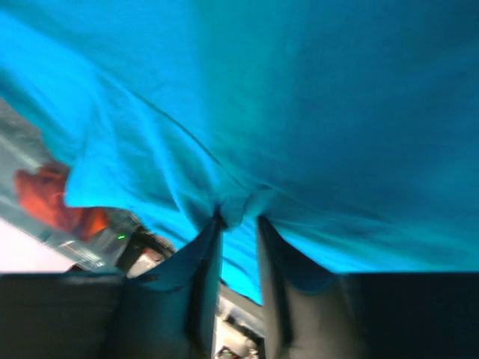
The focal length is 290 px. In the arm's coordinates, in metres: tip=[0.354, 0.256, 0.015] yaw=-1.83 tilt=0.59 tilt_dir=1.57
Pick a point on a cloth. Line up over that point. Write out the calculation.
Cloth: pixel (322, 116)
Where the gripper would land: (239, 220)
Offset right in the picture ≈ 0.024 m
Offset up in the picture ≈ 0.083 m
Picture right, in the arm's axes = (cos(yaw), sin(yaw)) = (cos(-1.83), sin(-1.83)) = (-0.256, -0.967)
Picture up, in the arm's axes = (-sin(yaw), cos(yaw)) = (0.967, -0.256)
Move = offset right × picture right + offset up × picture up = 0.024 × (-0.256, -0.967) + 0.083 × (0.967, -0.256) = (0.074, -0.044) m
New position = tip + move = (0.354, 0.256) + (0.074, -0.044) = (0.428, 0.212) m
Distance to move = √(0.074² + (-0.044)²) = 0.086 m
Already lined up (within 0.02 m)? 0.086 ≥ 0.02, so no
